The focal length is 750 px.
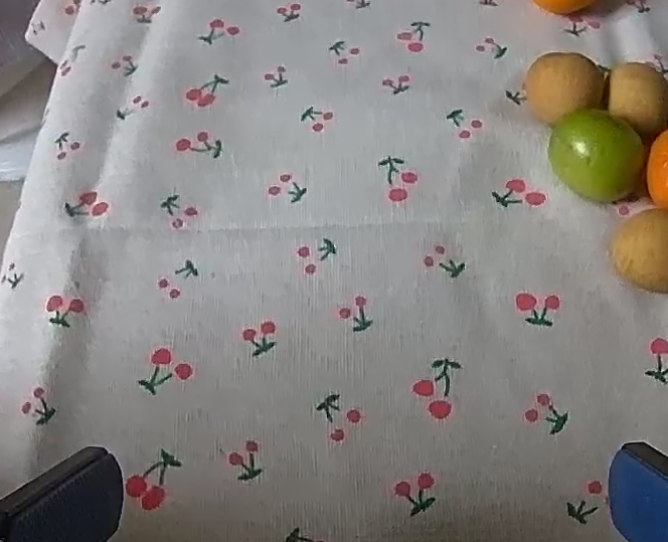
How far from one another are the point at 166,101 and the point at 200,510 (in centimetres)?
16.4

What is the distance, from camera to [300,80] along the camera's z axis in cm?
29.1

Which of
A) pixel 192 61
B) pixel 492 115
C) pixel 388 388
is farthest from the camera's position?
pixel 192 61

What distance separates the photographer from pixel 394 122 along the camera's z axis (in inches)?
10.68

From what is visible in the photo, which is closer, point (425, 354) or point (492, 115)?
point (425, 354)

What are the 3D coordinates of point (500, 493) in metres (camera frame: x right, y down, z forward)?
(0.045, 0.061, 0.196)

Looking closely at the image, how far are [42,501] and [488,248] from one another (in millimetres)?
168

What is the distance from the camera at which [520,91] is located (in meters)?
0.276

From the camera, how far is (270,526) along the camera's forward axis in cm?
19.8

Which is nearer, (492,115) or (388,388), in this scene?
(388,388)

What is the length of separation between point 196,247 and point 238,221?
17mm

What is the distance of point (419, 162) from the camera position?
260mm

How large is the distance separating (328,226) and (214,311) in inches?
1.86

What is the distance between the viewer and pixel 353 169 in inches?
10.32

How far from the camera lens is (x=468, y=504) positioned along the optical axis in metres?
0.196

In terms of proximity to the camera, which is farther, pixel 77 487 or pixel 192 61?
pixel 192 61

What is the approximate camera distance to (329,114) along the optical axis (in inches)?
10.95

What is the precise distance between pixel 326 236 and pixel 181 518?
0.333 ft

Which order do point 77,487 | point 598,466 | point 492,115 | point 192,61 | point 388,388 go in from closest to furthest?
point 77,487 → point 598,466 → point 388,388 → point 492,115 → point 192,61

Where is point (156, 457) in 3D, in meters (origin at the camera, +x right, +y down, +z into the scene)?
(-0.052, 0.054, 0.212)

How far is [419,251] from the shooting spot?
0.792 feet

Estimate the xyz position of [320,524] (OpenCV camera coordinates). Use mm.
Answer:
(-4, 69, 197)
